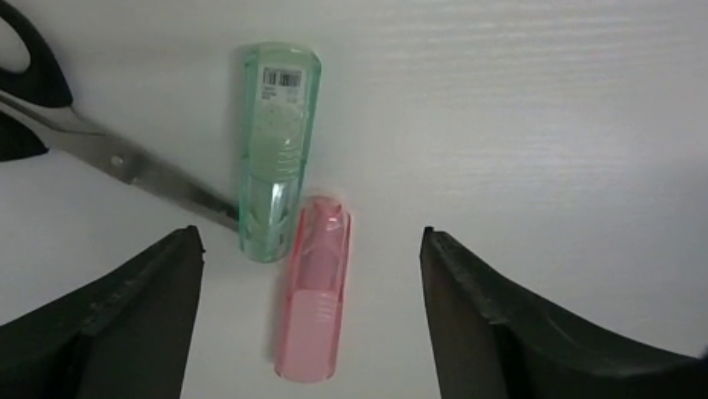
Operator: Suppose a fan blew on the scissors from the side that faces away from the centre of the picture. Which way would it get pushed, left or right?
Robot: right
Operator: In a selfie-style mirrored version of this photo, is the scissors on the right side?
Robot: yes
